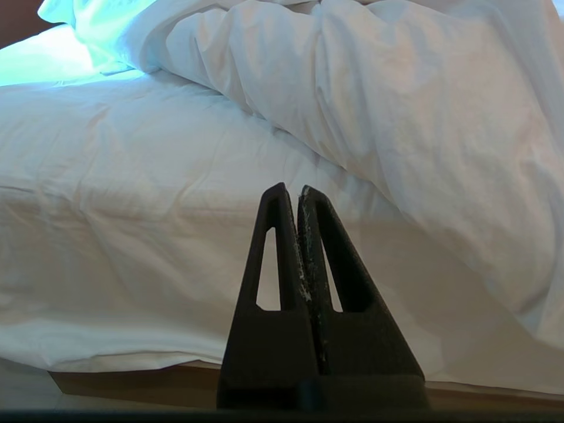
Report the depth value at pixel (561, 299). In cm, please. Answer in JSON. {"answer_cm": 26.6}
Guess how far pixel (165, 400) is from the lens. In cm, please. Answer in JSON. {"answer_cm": 71.3}
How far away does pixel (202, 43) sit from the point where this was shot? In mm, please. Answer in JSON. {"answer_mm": 431}
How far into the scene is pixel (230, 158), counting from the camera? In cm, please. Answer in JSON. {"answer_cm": 38.8}
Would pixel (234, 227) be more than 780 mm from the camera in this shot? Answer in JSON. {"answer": false}
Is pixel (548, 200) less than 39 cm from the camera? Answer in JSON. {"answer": true}
